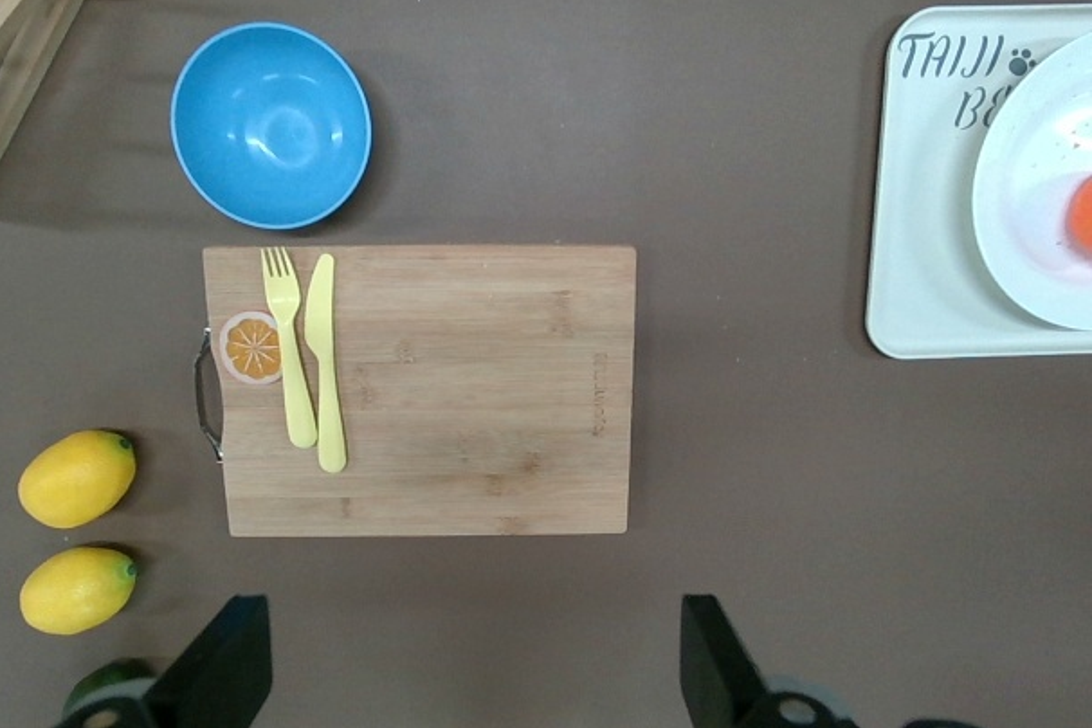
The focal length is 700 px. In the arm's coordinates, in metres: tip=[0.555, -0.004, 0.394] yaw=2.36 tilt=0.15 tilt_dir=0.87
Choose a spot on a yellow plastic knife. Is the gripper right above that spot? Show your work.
Yellow plastic knife: at (321, 294)
Going straight down, the gripper lands at: (500, 308)
Offset right in the image ≈ -0.136 m
Offset up in the image ≈ 0.015 m
Image right, in the arm's axes = (cos(yaw), sin(yaw)) = (cos(2.36), sin(2.36)) = (-0.710, 0.704)
Image up, in the arm's axes = (-sin(yaw), cos(yaw)) = (-0.704, -0.710)
Move = offset right * image right + offset up * image up = -0.136 * (-0.710, 0.704) + 0.015 * (-0.704, -0.710) = (0.086, -0.106) m
Target = tip + move = (0.555, -0.004) + (0.086, -0.106) = (0.641, -0.110) m
Distance to move = sqrt(0.086^2 + (-0.106)^2) = 0.136 m
Lined up (within 0.02 m)? 0.136 >= 0.02, so no
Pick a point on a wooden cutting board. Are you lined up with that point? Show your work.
Wooden cutting board: at (485, 355)
Going straight down, the gripper lands at: (500, 308)
Offset right in the image ≈ -0.012 m
Offset up in the image ≈ -0.037 m
Image right, in the arm's axes = (cos(yaw), sin(yaw)) = (cos(2.36), sin(2.36)) = (-0.710, 0.704)
Image up, in the arm's axes = (-sin(yaw), cos(yaw)) = (-0.704, -0.710)
Move = offset right * image right + offset up * image up = -0.012 * (-0.710, 0.704) + (-0.037) * (-0.704, -0.710) = (0.035, 0.018) m
Target = tip + move = (0.555, -0.004) + (0.035, 0.018) = (0.590, 0.014) m
Distance to move = sqrt(0.035^2 + 0.018^2) = 0.039 m
Lined up (within 0.02 m)? 0.039 >= 0.02, so no
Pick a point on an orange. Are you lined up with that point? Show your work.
Orange: at (249, 337)
Going straight down, the gripper lands at: (500, 308)
Offset right in the image ≈ -0.193 m
Offset up in the image ≈ -0.017 m
Image right, in the arm's axes = (cos(yaw), sin(yaw)) = (cos(2.36), sin(2.36)) = (-0.710, 0.704)
Image up, in the arm's axes = (-sin(yaw), cos(yaw)) = (-0.704, -0.710)
Move = offset right * image right + offset up * image up = -0.193 * (-0.710, 0.704) + (-0.017) * (-0.704, -0.710) = (0.149, -0.124) m
Target = tip + move = (0.555, -0.004) + (0.149, -0.124) = (0.704, -0.128) m
Distance to move = sqrt(0.149^2 + (-0.124)^2) = 0.194 m
Lined up (within 0.02 m)? 0.194 >= 0.02, so no
